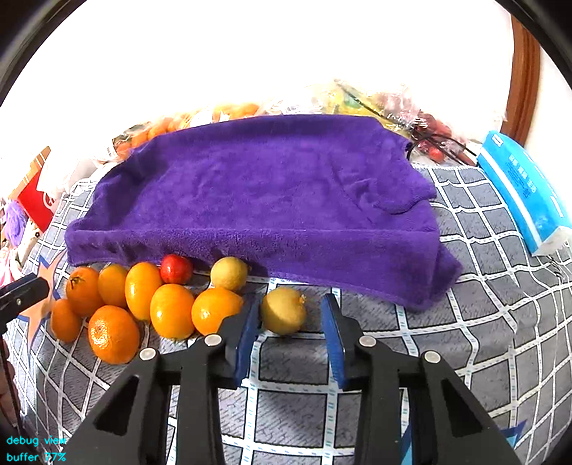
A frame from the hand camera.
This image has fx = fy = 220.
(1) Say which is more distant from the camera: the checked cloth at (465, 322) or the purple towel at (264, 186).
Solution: The purple towel
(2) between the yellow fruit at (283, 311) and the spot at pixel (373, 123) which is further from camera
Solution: The spot at pixel (373, 123)
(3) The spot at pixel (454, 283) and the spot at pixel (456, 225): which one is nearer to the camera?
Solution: The spot at pixel (454, 283)
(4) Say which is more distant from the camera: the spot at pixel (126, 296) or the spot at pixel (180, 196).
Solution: The spot at pixel (180, 196)
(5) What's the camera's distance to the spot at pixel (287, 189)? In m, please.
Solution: 0.201 meters
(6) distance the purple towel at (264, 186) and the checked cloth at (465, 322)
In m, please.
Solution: 0.204 meters
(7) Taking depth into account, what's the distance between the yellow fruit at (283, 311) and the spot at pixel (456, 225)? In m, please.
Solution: 0.173 meters
